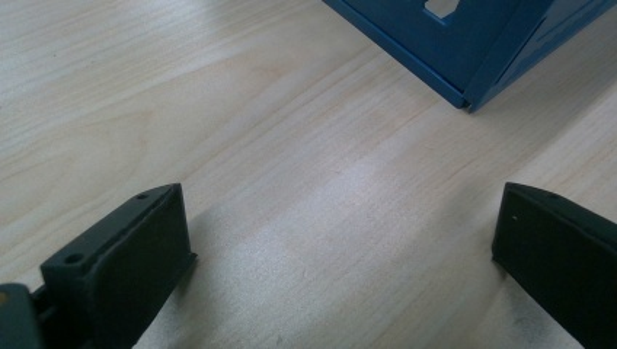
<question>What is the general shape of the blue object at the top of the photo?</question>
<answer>Boxy, with straight edges</answer>
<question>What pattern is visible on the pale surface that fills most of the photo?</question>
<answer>Wood grain</answer>
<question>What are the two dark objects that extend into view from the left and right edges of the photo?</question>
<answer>Gripper fingers</answer>
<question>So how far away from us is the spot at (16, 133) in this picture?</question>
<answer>4.6 in.</answer>
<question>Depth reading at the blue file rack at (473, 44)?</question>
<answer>4.0 in.</answer>
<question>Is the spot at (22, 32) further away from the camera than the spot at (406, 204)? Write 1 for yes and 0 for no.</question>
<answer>1</answer>
